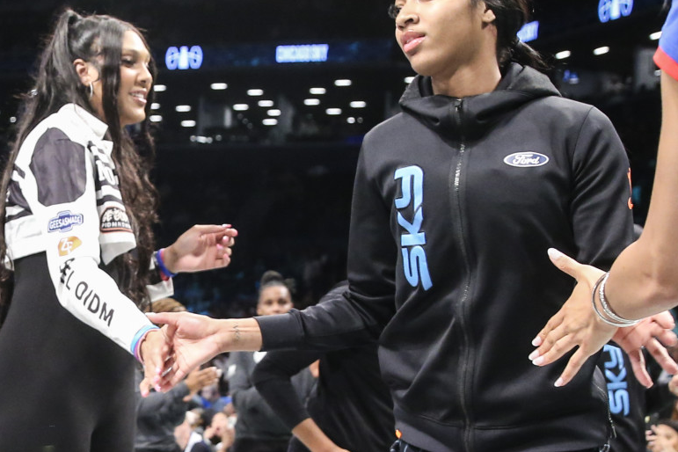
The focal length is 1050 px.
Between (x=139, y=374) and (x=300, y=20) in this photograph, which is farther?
(x=300, y=20)

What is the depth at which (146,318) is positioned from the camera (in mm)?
2243

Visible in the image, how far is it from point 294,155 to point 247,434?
1883 centimetres

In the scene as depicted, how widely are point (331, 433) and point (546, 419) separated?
6.84ft

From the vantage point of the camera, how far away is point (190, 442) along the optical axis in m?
8.30

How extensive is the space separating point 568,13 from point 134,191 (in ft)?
58.0

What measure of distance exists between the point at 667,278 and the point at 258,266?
2229cm

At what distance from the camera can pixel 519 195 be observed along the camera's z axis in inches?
82.6

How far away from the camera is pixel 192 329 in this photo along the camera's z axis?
6.98 ft

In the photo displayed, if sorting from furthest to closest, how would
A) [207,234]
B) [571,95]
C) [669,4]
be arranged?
[571,95] → [207,234] → [669,4]

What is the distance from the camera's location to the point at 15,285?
8.32 ft

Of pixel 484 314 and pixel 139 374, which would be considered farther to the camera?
pixel 139 374

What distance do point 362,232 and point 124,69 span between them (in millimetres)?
850

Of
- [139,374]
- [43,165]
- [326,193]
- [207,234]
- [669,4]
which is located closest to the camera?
[669,4]

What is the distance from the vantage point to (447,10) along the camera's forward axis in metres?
2.30

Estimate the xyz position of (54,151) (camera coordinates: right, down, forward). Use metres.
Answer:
(-0.68, -0.18, 2.49)

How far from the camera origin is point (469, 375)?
6.72 ft

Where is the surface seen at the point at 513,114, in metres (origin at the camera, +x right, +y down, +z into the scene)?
(0.37, -0.23, 2.22)

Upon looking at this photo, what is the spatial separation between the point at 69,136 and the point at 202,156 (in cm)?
2326

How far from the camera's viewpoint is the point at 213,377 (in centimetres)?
501

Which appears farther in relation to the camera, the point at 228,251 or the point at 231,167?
the point at 231,167

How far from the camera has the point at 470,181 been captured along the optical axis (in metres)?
2.13

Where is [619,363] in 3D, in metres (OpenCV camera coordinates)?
(0.95, 0.47, 3.59)
